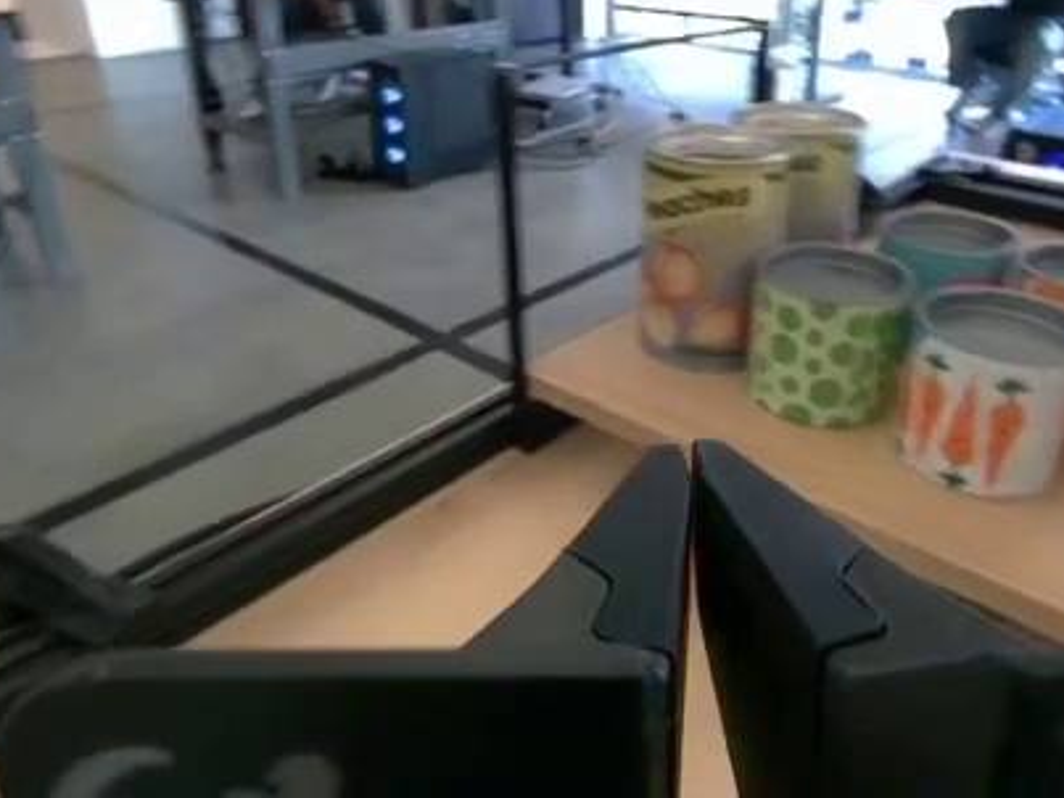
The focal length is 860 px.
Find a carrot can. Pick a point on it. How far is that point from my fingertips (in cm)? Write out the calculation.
Where the fingertips would meet: pixel (686, 480), depth ~ 11.0 cm
Carrot can: pixel (996, 389), depth ~ 29.6 cm
Forward = object depth - fingertip depth = 29.6 - 11.0 = 18.6 cm
Right of the fingertips ~ 12.5 cm
Down from the fingertips ~ 0.1 cm
Straight-line distance = sqrt(forward**2 + right**2 + down**2) = sqrt(18.6**2 + 12.5**2 + 0.1**2) = 22.4 cm
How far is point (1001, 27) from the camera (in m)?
3.454
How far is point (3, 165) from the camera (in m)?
2.653
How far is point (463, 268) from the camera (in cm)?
264.4
